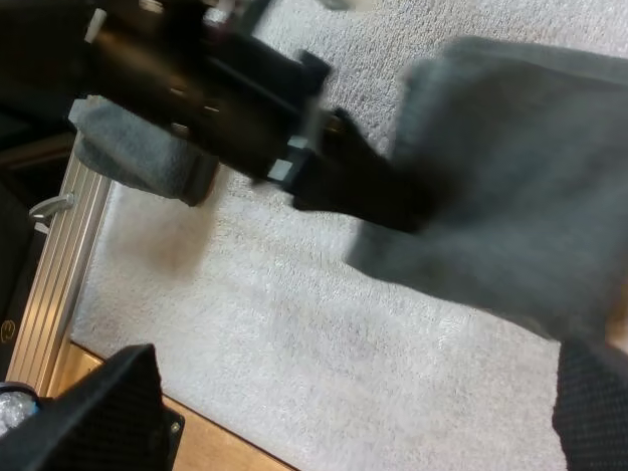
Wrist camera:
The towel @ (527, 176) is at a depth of 35.1 cm.
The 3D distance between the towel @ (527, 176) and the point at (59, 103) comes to 109.8 cm.
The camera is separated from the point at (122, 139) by 55.5 cm.
